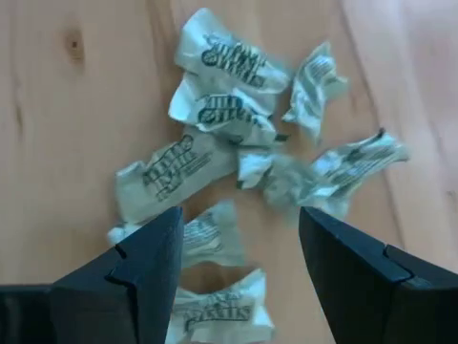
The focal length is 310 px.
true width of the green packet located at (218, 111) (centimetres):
2.3
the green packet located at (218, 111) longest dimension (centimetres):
5.6
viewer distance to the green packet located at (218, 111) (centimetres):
14.2
